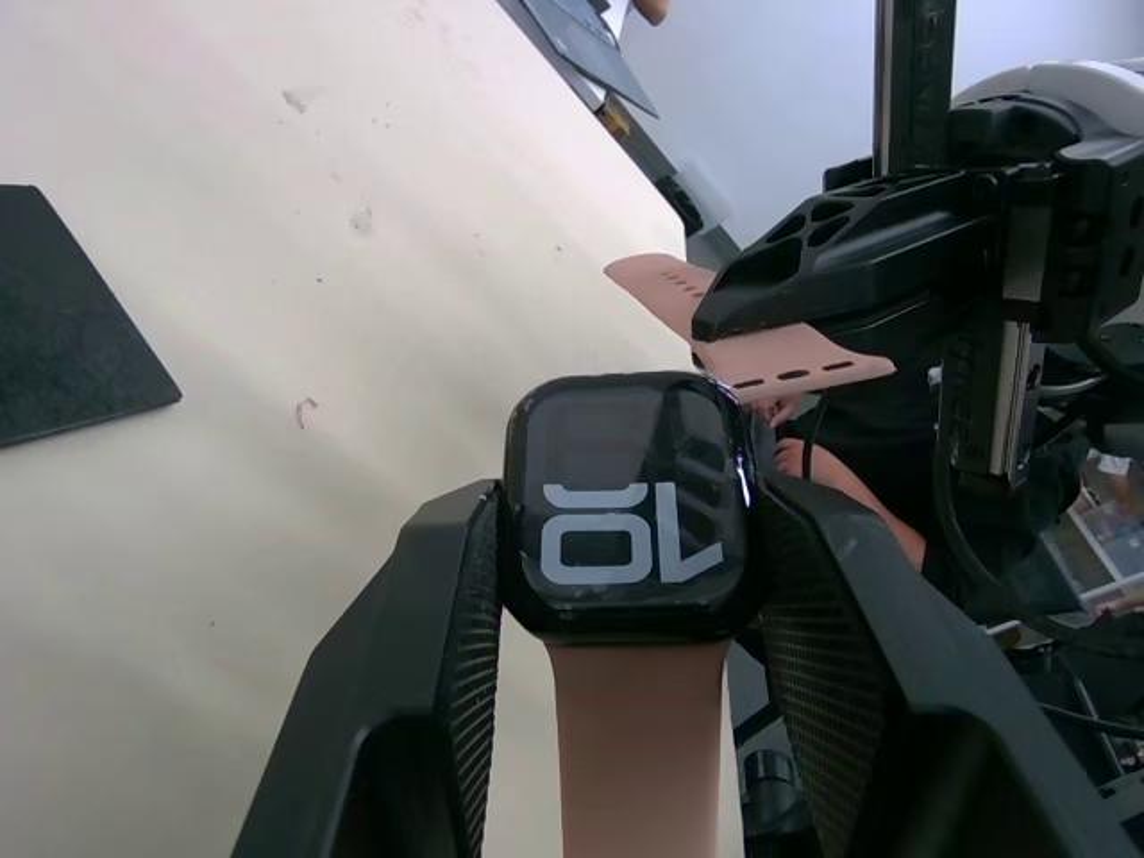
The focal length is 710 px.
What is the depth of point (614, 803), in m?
0.096
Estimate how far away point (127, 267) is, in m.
0.173
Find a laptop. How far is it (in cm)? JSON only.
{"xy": [569, 25], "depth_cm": 86.9}
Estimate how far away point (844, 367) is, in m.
0.107
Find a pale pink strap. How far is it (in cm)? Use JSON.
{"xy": [637, 706], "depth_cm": 9.2}
